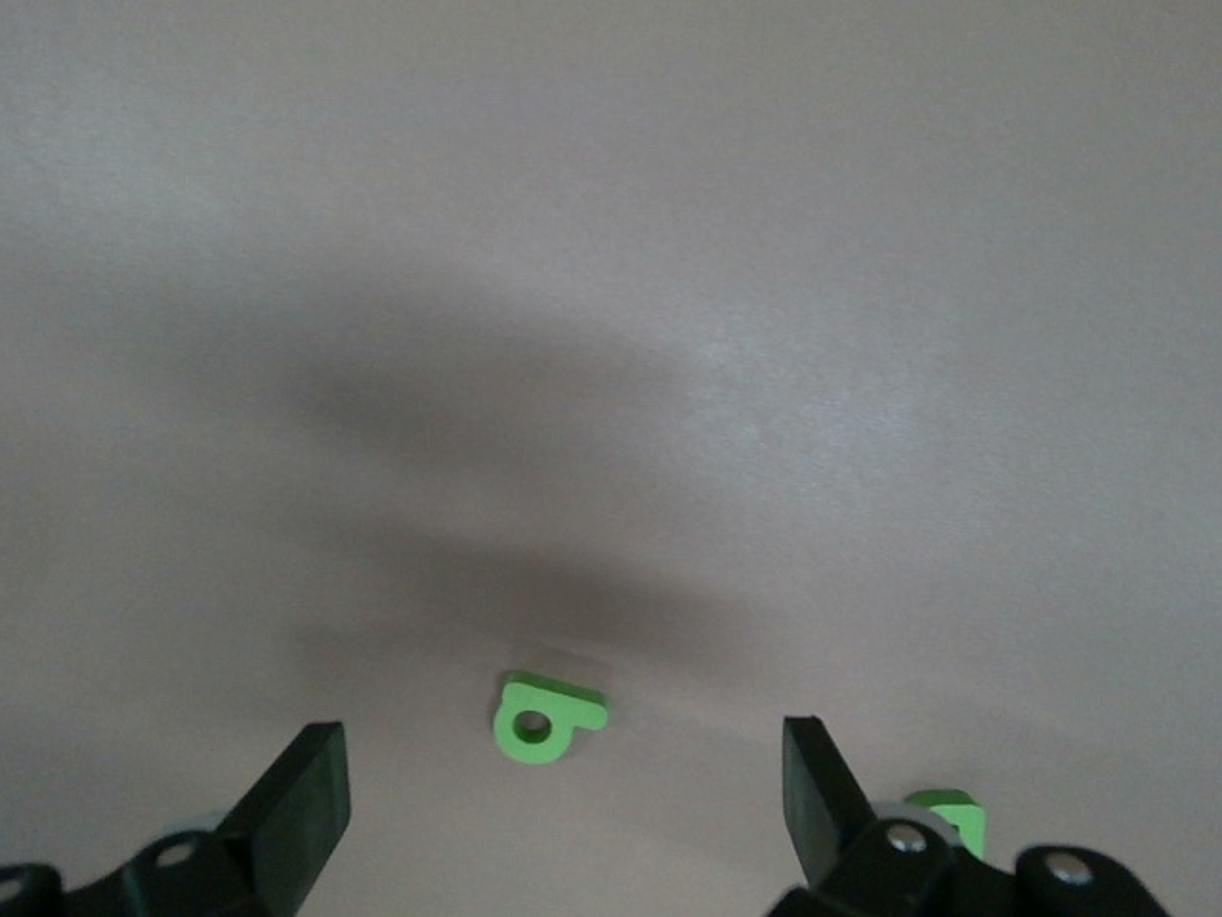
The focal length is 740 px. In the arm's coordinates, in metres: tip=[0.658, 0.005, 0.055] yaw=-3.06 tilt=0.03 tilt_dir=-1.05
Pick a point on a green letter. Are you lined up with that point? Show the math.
Green letter: at (545, 721)
Where the gripper would land: (579, 640)
Error right in the picture ≈ -0.011 m
Error up in the picture ≈ -0.025 m
Picture right, in the arm's axes = (cos(yaw), sin(yaw)) = (cos(-3.06), sin(-3.06)) = (-0.997, -0.082)
Picture up, in the arm's axes = (-sin(yaw), cos(yaw)) = (0.082, -0.997)
Move = error right × picture right + error up × picture up = -0.011 × (-0.997, -0.082) + (-0.025) × (0.082, -0.997) = (0.009, 0.026) m
Target = tip + move = (0.658, 0.005) + (0.009, 0.026) = (0.667, 0.031) m
Distance to move = √(0.009² + 0.026²) = 0.028 m
Lined up (within 0.02 m)? 0.028 ≥ 0.02, so no
